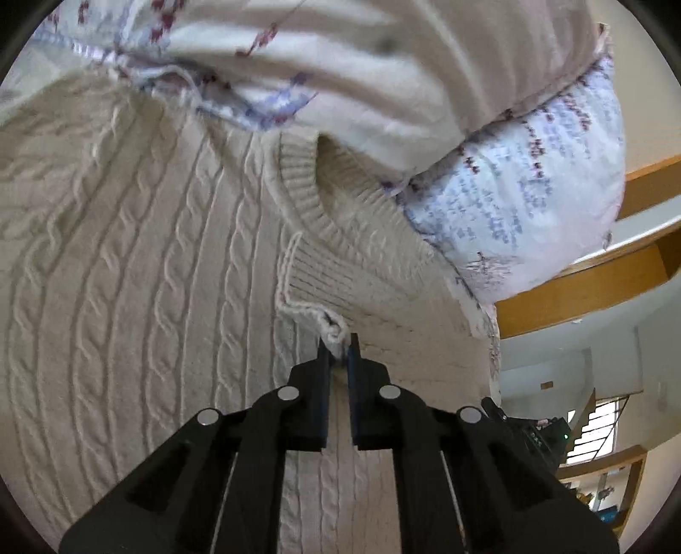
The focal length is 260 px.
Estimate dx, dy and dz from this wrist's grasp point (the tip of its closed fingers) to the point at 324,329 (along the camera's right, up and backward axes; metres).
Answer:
(-0.006, 0.012, 0.014)

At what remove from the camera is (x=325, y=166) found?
0.159 m

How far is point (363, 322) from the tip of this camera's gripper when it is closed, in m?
0.048

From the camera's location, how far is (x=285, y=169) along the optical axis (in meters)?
0.145

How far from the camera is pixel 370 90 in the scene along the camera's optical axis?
119mm

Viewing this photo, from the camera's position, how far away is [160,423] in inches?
2.70

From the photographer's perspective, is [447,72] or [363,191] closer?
[447,72]

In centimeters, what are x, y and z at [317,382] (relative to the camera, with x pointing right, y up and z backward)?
(-0.8, -3.7, -8.8)

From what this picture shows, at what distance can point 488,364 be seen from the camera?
452 millimetres

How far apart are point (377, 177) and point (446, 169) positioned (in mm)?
99

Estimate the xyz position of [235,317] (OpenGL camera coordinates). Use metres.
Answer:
(-0.045, -0.017, -0.108)

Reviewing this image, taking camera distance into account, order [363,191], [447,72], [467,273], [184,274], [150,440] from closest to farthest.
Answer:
[150,440] < [184,274] < [447,72] < [363,191] < [467,273]

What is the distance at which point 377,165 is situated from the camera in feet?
0.556

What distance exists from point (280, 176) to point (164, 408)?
0.134 m

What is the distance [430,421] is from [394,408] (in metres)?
0.013

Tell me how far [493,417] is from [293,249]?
0.973ft

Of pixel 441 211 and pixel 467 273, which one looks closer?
pixel 441 211

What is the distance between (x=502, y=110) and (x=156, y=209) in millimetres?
271

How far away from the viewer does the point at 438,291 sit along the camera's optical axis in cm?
29.4

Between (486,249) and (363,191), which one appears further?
(486,249)

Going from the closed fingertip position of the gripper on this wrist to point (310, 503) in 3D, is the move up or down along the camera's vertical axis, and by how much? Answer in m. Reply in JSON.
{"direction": "down", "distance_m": 0.083}

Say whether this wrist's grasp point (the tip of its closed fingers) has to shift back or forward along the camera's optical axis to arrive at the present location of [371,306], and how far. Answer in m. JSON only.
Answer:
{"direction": "forward", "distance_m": 0.057}

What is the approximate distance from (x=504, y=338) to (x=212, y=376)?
1.831 m

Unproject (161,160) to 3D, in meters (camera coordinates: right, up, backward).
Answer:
(-0.084, 0.056, -0.093)

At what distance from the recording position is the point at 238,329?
108 millimetres

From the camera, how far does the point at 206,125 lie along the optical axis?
0.114 m

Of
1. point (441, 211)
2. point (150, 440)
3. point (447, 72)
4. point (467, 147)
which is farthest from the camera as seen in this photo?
point (441, 211)
